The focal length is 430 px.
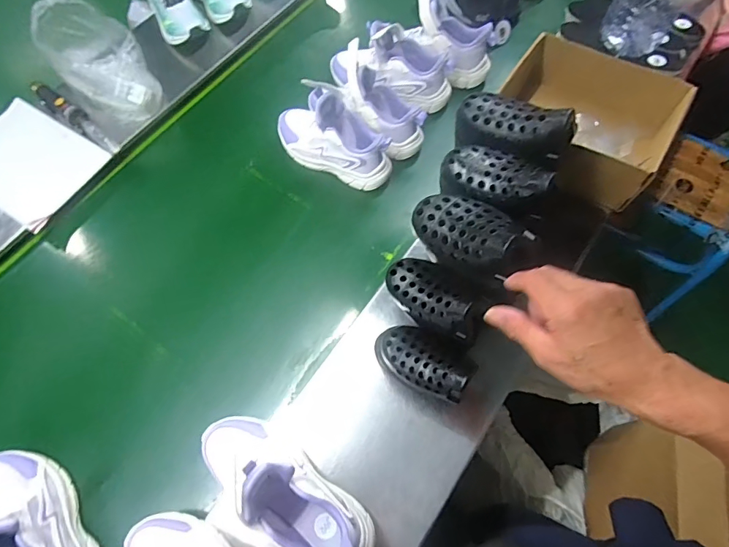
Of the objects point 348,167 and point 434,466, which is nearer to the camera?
point 434,466

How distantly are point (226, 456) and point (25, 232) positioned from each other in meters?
0.530

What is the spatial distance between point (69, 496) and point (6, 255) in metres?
0.410

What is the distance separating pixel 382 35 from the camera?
77.2 centimetres

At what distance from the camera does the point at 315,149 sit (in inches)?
30.11

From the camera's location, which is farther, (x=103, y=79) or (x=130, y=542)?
(x=103, y=79)

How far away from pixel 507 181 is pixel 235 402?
49.2 cm

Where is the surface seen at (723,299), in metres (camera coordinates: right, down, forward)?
(1.173, 0.085, 1.450)

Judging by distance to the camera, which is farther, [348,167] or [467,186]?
[348,167]

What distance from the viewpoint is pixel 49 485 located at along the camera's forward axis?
0.550 m

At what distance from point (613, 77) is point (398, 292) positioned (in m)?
0.570

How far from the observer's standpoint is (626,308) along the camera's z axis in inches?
13.99

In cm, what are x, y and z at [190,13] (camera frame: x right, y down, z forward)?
(-35.9, -53.5, 87.4)

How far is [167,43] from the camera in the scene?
2.934ft

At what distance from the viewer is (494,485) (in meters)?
0.904

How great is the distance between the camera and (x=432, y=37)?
805 mm

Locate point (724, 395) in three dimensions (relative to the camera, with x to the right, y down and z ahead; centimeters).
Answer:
(25.7, 8.7, 31.6)

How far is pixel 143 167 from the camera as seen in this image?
79.4cm

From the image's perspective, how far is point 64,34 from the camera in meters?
0.771

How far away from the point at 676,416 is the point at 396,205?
52.1cm

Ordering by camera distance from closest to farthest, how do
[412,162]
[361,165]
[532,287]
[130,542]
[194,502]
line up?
[532,287] → [130,542] → [194,502] → [361,165] → [412,162]

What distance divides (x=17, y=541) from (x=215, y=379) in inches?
10.93

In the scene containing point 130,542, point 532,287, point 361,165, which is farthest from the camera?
point 361,165
